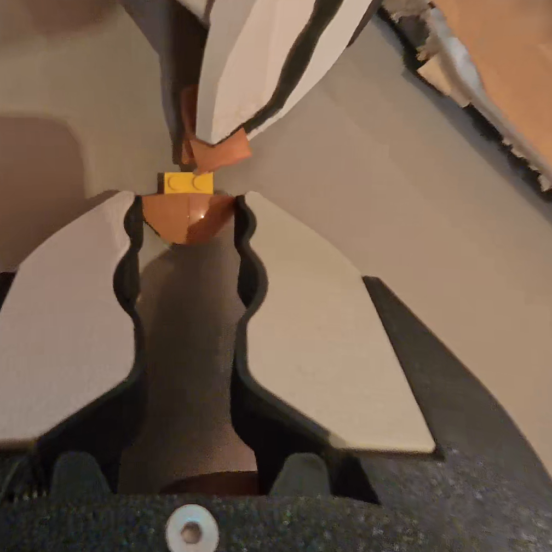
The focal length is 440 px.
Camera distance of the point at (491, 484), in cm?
about 6.9 cm
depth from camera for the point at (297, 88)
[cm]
about 13.4 cm
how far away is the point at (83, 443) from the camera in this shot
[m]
about 0.066 m
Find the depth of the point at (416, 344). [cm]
about 8.7 cm
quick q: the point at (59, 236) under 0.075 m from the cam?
no
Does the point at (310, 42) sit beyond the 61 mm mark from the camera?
yes
